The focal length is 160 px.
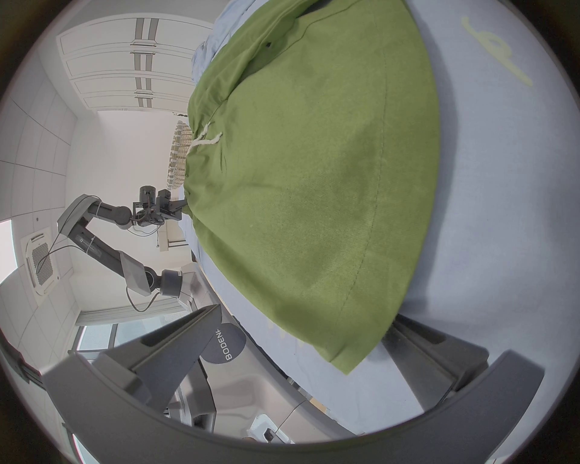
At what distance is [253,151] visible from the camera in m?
0.126

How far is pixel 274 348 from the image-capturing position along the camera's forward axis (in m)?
0.156

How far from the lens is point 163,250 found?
260.7 centimetres

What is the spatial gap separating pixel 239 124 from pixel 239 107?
0.027 meters

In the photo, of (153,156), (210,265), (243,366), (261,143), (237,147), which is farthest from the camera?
(153,156)

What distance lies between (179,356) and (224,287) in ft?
0.738

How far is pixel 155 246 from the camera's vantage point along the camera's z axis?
96.80 inches

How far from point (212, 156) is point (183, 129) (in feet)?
1.330

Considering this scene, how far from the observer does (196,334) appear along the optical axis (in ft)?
0.204

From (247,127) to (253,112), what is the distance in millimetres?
16

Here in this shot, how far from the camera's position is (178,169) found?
442 mm

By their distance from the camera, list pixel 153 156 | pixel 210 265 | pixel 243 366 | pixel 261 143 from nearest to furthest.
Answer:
pixel 261 143 → pixel 243 366 → pixel 210 265 → pixel 153 156

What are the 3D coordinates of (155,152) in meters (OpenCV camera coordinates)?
(-2.111, -1.255, 1.817)

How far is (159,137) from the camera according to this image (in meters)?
1.713

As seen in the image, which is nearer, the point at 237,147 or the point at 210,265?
the point at 237,147

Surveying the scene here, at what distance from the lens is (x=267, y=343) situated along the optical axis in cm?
16.5

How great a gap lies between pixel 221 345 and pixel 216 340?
16 mm

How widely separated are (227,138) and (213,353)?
0.302m

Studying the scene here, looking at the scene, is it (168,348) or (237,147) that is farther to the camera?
(237,147)

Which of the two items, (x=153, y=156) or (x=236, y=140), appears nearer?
(x=236, y=140)

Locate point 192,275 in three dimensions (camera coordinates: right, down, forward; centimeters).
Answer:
(-29.0, 12.8, 41.1)

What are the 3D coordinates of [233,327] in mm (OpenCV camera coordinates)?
(-97, 165, 236)

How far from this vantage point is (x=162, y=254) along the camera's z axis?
261.3cm
